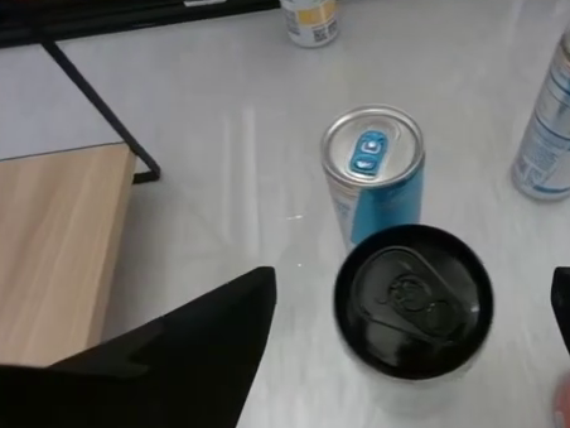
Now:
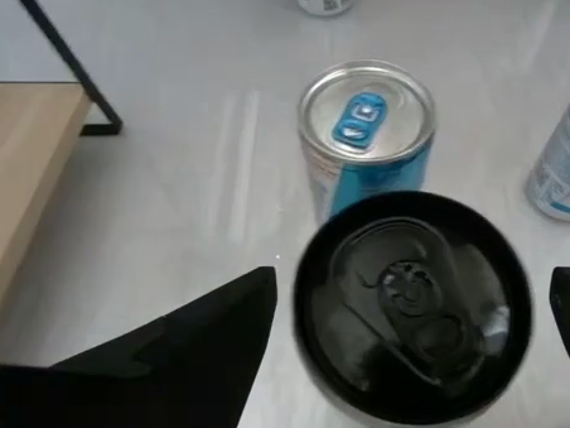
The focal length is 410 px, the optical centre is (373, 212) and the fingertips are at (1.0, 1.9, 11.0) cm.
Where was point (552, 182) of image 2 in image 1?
[532, 169]
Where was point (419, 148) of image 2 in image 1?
[415, 168]
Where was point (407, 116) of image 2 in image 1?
[403, 145]
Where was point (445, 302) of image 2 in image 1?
[434, 295]
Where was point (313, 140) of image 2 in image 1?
[335, 173]
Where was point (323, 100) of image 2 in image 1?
[338, 140]
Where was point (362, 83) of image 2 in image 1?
[366, 123]
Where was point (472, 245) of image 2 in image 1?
[448, 255]
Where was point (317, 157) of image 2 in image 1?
[339, 185]
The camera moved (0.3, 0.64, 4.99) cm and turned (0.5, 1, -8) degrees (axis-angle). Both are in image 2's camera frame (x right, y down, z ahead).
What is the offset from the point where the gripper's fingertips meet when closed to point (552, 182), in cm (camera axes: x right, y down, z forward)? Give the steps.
In image 1: (532, 169)
Lens distortion: small
Corrected for the turn = (532, 169) rotated by (-0.5, -1, 8) degrees = (528, 195)
Shift in x = 528 - 552 = -24 px
Pixels from centre = 528 - 373 = 155 px
Depth = (focal length × move right - pixels from centre × move ahead) / shift = (410 × 0.3 - 155 × 4.99) / (-24) = (123 - 773.45) / (-24) = -650.45 / (-24) = 27.1 cm
Right of the camera ≈ 12.0 cm
Down from the camera ≈ -2.0 cm
Offset = (right, down, depth) - fingertips = (12.0, -2.0, 27.1) - (1.0, 1.9, 11.0) = (11.0, -3.9, 16.1) cm
Would closing now pinch that exact spot? no
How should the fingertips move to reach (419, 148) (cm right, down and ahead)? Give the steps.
In image 1: (415, 168)
Lens distortion: small
Corrected for the turn = (415, 168) rotated by (-0.5, -1, 8) degrees = (413, 177)
Shift in y = 177 - 148 = 29 px
Pixels from centre = 177 - 212 = -35 px
Depth = (focal length × move down - pixels from centre × move ahead) / shift = (410 × 0.64 - (-35) × 4.99) / 29 = (262.4 - (-174.65)) / 29 = 437.05 / 29 = 15.1 cm
Right of the camera = (x - centre x) × depth / focal length = (419 - 373) × 15.1 / 410 = 1.7 cm
Down from the camera = (y - centre y) × depth / focal length = (148 - 212) × 15.1 / 410 = -2.4 cm
Offset = (right, down, depth) - fingertips = (1.7, -2.4, 15.1) - (1.0, 1.9, 11.0) = (0.7, -4.3, 4.1) cm
Would closing now pinch that exact spot? no
